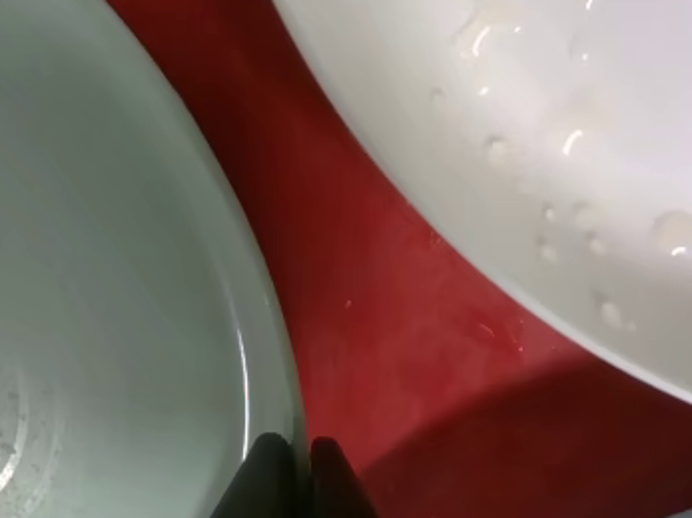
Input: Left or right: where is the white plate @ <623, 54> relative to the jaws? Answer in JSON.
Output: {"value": "right"}
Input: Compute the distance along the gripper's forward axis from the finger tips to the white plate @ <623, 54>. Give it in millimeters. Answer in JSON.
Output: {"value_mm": 13}
